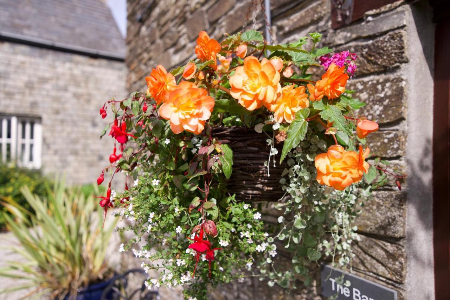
- the woven willow basket @ (251, 165) z-depth: 0.68 m
- further back: the surface at (350, 177) or the surface at (376, 115): The surface at (376, 115)
- the orange begonia flower @ (187, 108) camera range: 0.58 m
- further back: the surface at (417, 233) or the red fuchsia flower @ (199, 247): The surface at (417, 233)
